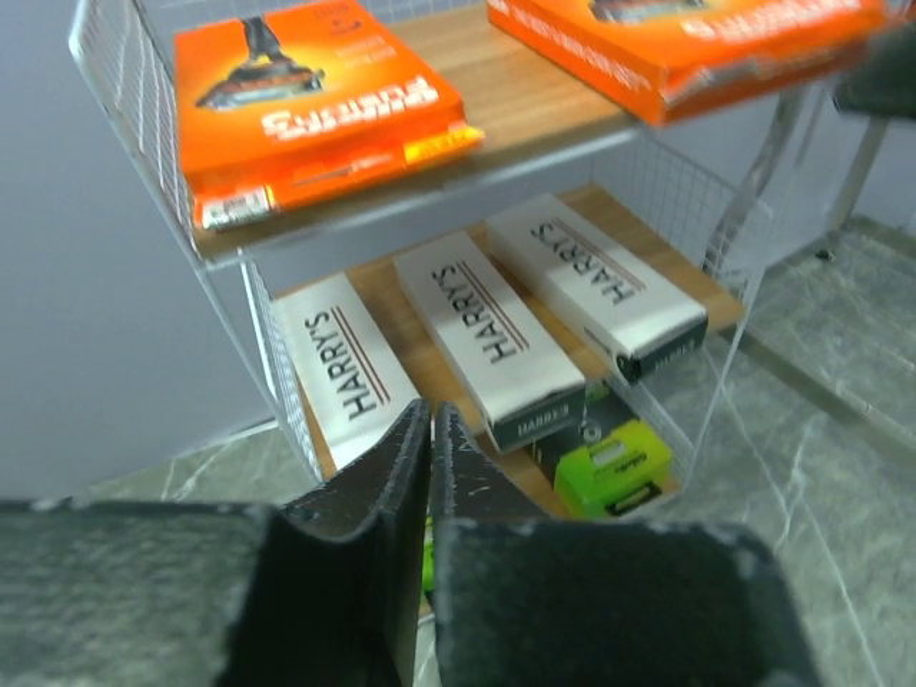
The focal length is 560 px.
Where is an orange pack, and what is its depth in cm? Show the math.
Pixel: (307, 106)
Opposite edges: (180, 136), (426, 67)
Size in pixels = sqrt((426 - 180)**2 + (136 - 67)**2) = 255 px
Physical size ~ 9.7 cm
Distance = focal length * physical size / size in pixels = 560 * 9.7 / 255 = 21.3 cm
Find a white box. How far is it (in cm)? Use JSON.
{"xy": [525, 390], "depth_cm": 30.1}
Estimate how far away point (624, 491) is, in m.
0.502
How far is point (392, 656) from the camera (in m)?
0.073
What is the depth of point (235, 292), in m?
0.544
